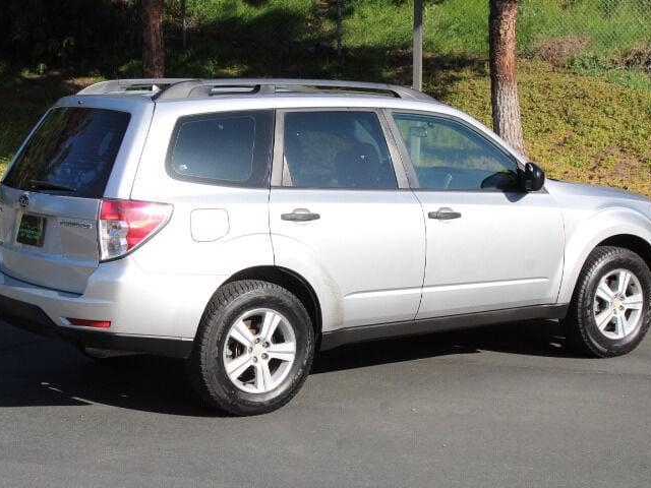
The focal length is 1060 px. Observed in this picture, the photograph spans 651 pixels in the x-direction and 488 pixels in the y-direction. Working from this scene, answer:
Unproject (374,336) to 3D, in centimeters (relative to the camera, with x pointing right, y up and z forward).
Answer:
(30, -55, 633)

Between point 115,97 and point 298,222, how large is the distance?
1.26 meters

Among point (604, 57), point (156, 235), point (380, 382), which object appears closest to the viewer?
point (156, 235)

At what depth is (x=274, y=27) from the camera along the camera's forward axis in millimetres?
23505

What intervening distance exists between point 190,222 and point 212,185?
29 centimetres

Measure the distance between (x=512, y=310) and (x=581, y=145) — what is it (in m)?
11.4

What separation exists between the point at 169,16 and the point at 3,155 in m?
6.90

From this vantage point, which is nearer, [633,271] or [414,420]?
[414,420]

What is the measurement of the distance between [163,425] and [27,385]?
1.21 metres

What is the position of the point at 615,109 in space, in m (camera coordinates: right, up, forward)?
(5.13, 2.38, 18.67)

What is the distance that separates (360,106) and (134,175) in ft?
5.17

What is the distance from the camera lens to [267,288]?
5.85 m

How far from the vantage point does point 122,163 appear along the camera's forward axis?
557 centimetres

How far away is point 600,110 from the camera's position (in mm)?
18700

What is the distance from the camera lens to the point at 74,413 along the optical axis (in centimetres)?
598

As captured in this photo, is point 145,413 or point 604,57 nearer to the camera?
point 145,413

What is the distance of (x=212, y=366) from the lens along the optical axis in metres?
5.69

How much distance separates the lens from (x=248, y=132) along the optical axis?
599 cm

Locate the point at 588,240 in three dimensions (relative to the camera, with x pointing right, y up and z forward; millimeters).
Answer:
(1747, 24, 7021)

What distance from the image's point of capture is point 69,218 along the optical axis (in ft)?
18.4

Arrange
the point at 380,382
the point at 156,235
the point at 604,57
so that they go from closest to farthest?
the point at 156,235 → the point at 380,382 → the point at 604,57

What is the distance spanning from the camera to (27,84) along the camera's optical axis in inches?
905
